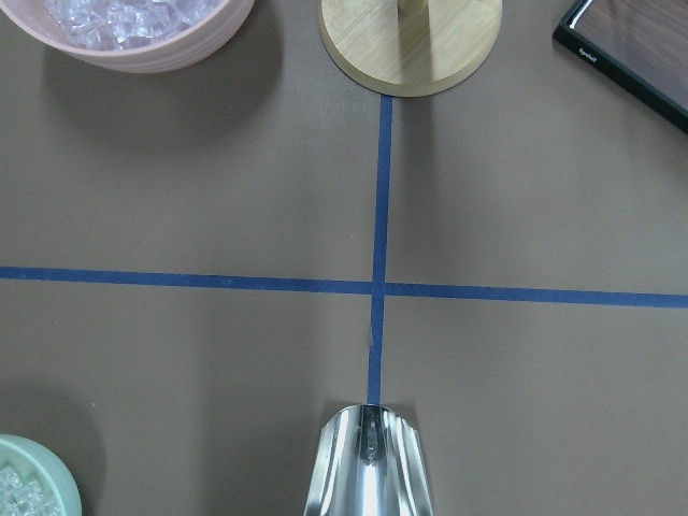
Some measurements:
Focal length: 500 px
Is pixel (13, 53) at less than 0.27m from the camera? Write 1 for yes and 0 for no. 0
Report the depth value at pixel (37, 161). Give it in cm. 41.2cm from the camera.
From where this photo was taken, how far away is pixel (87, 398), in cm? It's about 39.2cm away.
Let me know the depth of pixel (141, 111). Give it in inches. Somewhere near 16.2in.
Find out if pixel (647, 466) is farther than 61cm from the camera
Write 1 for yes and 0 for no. 0
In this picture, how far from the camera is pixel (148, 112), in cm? I'd estimate 41.2cm.
